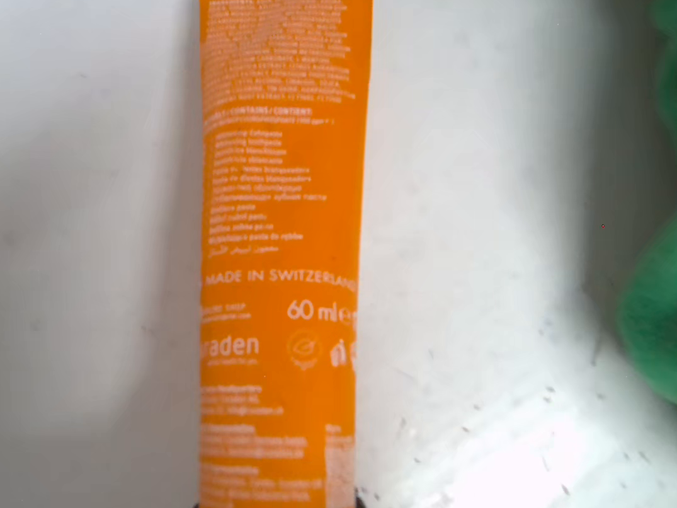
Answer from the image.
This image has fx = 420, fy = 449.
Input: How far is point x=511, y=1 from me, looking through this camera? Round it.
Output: The camera sees point x=511, y=1 at a depth of 13 centimeters.
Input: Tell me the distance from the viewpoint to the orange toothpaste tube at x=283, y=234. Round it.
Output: The camera is separated from the orange toothpaste tube at x=283, y=234 by 8 centimeters.
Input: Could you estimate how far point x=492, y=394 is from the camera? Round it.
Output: The distance between the camera and point x=492, y=394 comes out to 12 centimeters.
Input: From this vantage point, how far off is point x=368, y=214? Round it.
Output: Seen from the camera, point x=368, y=214 lies at a depth of 12 centimeters.
